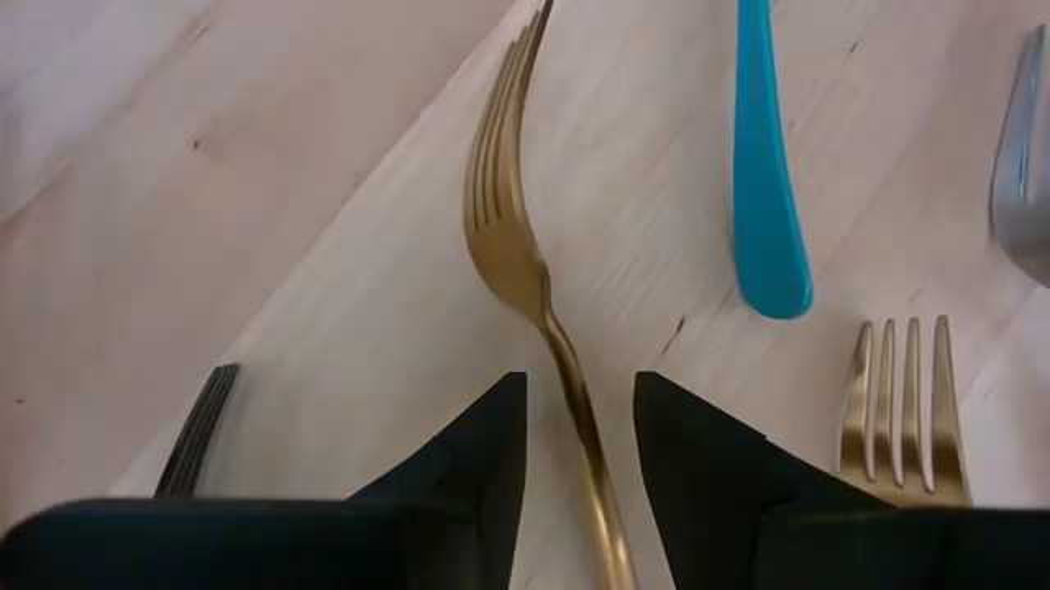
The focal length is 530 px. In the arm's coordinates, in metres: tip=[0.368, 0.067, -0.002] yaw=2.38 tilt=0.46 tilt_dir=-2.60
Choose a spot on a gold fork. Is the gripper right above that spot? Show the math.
Gold fork: pixel (529, 264)
Spot straight below the gripper: (573, 391)
Offset right in the image ~ -0.010 m
Offset up in the image ~ 0.026 m
Image right, in the arm's axes = (cos(yaw), sin(yaw)) = (cos(2.38), sin(2.38)) = (-0.724, 0.690)
Image up, in the arm's axes = (-sin(yaw), cos(yaw)) = (-0.690, -0.724)
Move = offset right * image right + offset up * image up = -0.010 * (-0.724, 0.690) + 0.026 * (-0.690, -0.724) = (-0.011, -0.026) m
Target = tip + move = (0.368, 0.067) + (-0.011, -0.026) = (0.357, 0.041) m
Length of the move = sqrt((-0.011)**2 + (-0.026)**2) = 0.028 m
Lined up (within 0.02 m)? 0.028 >= 0.02, so no
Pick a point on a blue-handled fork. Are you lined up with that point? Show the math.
Blue-handled fork: pixel (763, 164)
Spot straight below the gripper: (573, 391)
Offset right in the image ~ 0.039 m
Offset up in the image ~ 0.046 m
Image right, in the arm's axes = (cos(yaw), sin(yaw)) = (cos(2.38), sin(2.38)) = (-0.724, 0.690)
Image up, in the arm's axes = (-sin(yaw), cos(yaw)) = (-0.690, -0.724)
Move = offset right * image right + offset up * image up = 0.039 * (-0.724, 0.690) + 0.046 * (-0.690, -0.724) = (-0.060, -0.006) m
Target = tip + move = (0.368, 0.067) + (-0.060, -0.006) = (0.308, 0.061) m
Length of the move = sqrt((-0.060)**2 + (-0.006)**2) = 0.060 m
Lined up (within 0.02 m)? 0.060 >= 0.02, so no
